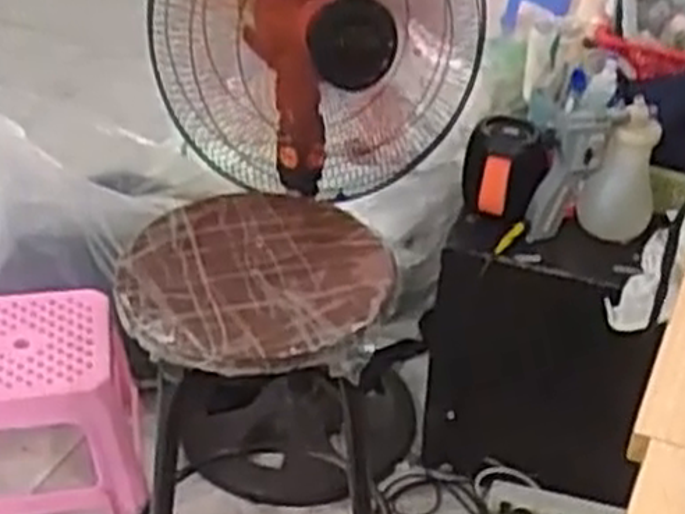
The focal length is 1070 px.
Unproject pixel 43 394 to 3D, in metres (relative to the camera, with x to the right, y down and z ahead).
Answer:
(-0.394, 0.188, 1.506)

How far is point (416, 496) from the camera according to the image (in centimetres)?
165.9

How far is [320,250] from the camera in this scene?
4.018 ft

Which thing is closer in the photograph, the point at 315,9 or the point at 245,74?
the point at 315,9

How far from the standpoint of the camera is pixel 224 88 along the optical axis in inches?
68.35

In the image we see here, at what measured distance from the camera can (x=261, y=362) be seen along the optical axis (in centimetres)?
107.7

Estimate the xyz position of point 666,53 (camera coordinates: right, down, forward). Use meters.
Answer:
(0.499, -0.314, 1.636)

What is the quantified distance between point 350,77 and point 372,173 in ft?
1.090

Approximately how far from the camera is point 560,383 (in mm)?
1534

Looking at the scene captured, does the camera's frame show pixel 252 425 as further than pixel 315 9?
Yes

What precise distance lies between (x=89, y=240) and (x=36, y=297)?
0.362ft

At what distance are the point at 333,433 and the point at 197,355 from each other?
714 millimetres

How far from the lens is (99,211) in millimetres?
1614

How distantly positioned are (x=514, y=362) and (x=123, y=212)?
1.996 feet

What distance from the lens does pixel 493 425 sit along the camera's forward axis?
64.03 inches

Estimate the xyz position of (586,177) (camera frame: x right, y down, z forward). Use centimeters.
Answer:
(32.9, -10.8, 143.0)

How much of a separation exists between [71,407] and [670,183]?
0.882m

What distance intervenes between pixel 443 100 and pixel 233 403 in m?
0.640

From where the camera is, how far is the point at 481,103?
79.97 inches

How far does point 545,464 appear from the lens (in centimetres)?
159.3
